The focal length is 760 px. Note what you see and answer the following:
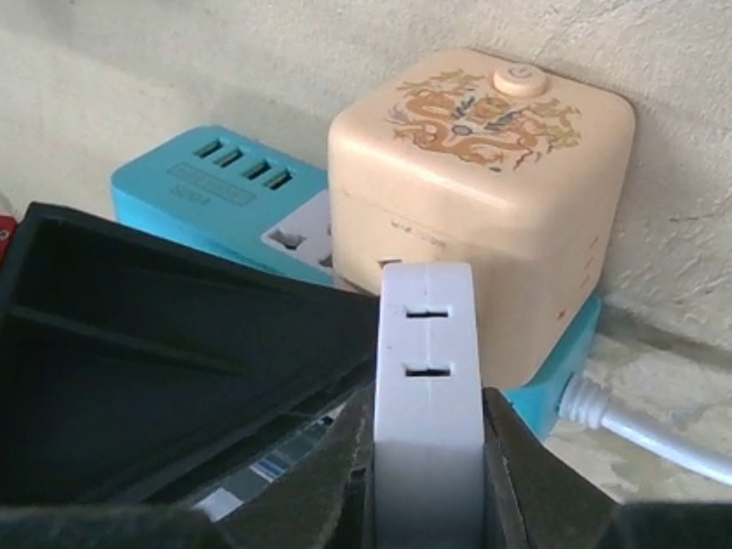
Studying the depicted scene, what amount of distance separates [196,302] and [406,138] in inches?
2.43

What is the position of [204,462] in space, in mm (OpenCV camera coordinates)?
(-34, 40, 166)

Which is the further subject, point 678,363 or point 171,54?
point 171,54

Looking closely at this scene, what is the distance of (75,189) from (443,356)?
29.6 centimetres

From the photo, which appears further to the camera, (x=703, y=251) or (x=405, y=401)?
(x=703, y=251)

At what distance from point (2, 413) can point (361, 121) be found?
9.4 centimetres

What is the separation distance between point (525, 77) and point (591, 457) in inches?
5.62

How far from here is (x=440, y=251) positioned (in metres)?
0.16

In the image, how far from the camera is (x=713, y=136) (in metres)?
0.17

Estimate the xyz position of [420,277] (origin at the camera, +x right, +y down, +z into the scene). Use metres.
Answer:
(0.010, 0.001, 0.137)

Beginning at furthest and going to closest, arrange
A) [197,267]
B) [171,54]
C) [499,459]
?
[171,54], [197,267], [499,459]

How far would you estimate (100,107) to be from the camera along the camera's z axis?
1.045 feet

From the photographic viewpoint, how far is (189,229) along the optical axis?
0.23m

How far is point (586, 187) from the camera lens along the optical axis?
0.514 ft

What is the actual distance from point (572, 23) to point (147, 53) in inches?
6.52

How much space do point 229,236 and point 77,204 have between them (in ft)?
0.59

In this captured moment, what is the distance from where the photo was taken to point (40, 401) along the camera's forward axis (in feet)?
0.54

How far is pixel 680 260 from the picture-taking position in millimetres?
194

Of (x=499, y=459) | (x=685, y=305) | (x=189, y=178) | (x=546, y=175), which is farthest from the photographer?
(x=189, y=178)

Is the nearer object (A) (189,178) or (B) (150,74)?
(A) (189,178)

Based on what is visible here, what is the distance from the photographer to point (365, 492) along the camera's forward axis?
9.2 centimetres

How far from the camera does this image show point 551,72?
0.611 feet

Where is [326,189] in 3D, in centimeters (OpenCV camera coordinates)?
(-1.2, -2.7, 24.2)
